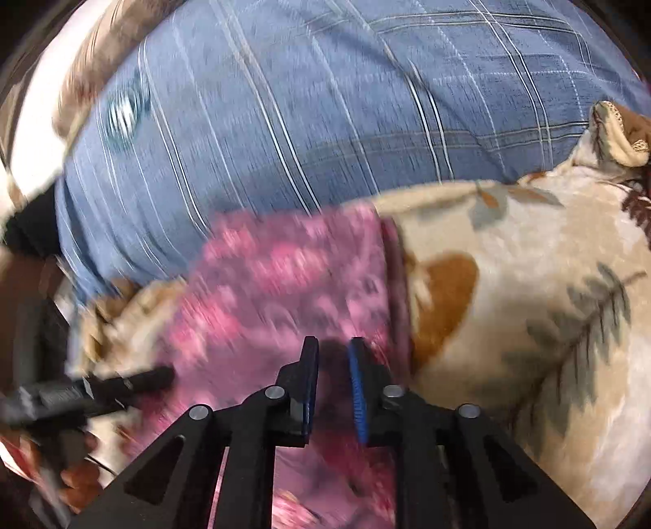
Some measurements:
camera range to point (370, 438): 64 mm.
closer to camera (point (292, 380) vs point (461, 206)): Point (292, 380).
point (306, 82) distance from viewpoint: 198 mm.
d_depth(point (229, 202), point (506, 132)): 108 mm.
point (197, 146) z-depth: 256 mm.
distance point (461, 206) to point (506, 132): 102 mm.
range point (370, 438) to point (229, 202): 297 mm.
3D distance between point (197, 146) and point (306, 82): 158 mm.
